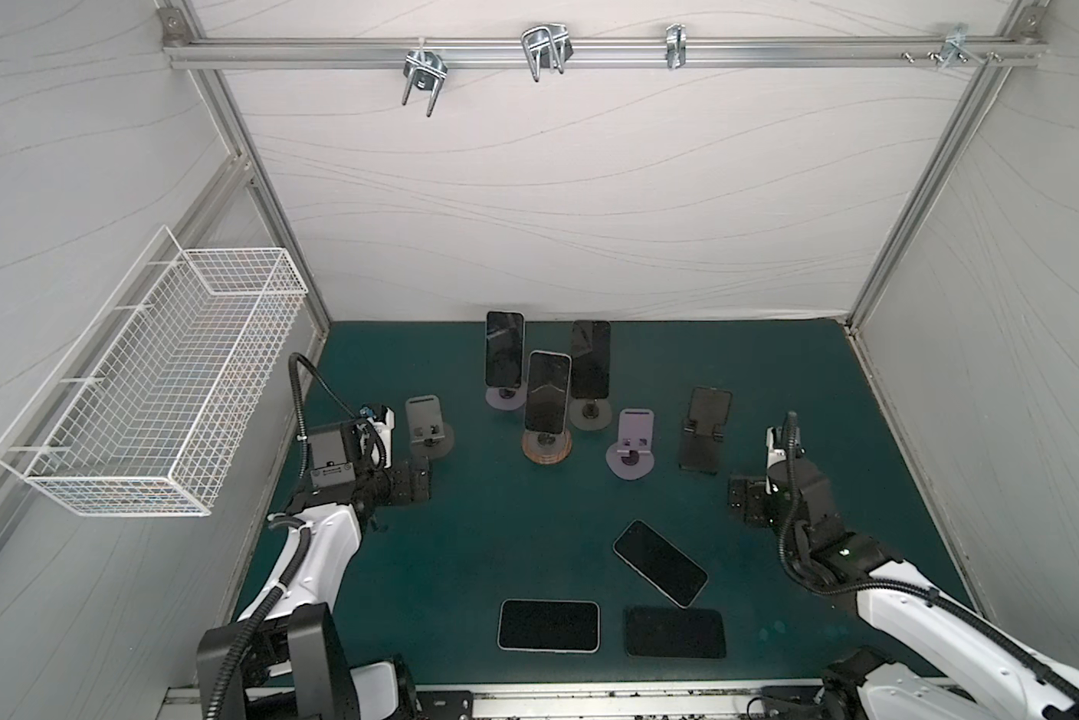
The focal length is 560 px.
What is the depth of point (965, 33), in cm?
78.0
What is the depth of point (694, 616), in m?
0.845
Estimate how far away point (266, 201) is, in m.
1.009
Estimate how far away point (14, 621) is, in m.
0.554
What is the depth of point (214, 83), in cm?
85.4
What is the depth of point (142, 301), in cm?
70.6
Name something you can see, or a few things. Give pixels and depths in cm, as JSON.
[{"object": "white-edged phone", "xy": [536, 625], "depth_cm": 82.5}, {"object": "silver-edged phone", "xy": [674, 573], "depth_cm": 89.4}, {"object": "black folding phone stand", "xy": [703, 433], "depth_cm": 100.1}, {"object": "grey phone stand", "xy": [431, 437], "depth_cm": 99.5}, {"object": "white wire basket", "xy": [155, 403], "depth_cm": 70.3}, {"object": "metal hook clamp", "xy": [549, 46], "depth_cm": 79.4}]
